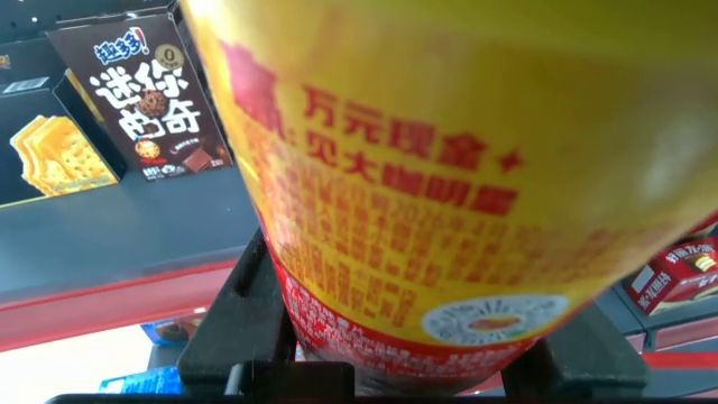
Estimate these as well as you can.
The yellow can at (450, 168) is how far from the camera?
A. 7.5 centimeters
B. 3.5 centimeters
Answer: B.
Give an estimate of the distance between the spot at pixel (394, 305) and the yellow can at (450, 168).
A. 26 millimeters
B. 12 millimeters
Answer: A.
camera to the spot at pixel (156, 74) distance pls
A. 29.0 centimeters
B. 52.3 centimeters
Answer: A.
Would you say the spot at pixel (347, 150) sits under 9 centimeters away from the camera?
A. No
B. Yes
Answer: B.
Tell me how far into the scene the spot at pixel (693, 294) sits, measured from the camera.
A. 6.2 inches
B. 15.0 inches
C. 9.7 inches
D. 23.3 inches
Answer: D.
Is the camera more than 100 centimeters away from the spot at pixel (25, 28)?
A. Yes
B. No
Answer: B.
